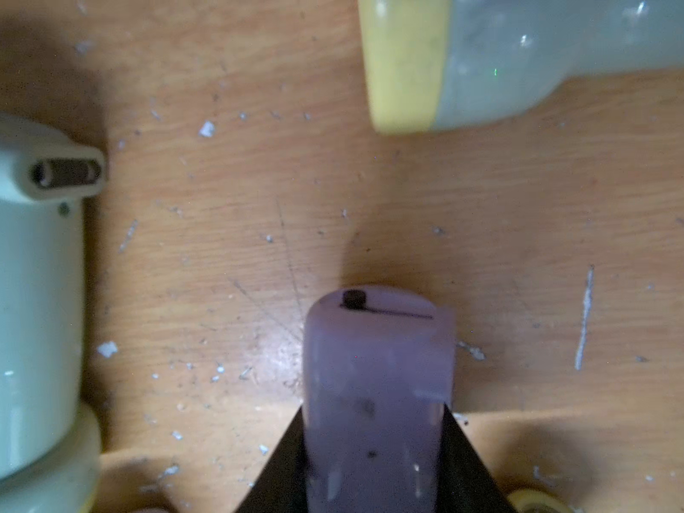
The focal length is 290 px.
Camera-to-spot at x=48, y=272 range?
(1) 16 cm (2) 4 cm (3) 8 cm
3
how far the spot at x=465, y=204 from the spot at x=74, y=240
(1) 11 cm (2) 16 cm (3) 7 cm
1
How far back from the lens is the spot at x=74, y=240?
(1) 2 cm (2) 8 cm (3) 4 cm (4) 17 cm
2
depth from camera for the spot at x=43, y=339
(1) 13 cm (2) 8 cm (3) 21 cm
2
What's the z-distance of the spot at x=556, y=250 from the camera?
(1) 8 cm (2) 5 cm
1
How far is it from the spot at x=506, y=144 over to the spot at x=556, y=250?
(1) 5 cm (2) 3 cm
2
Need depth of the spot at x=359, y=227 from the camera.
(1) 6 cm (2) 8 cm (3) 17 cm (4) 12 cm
2
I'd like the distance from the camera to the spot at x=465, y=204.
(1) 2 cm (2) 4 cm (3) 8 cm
3
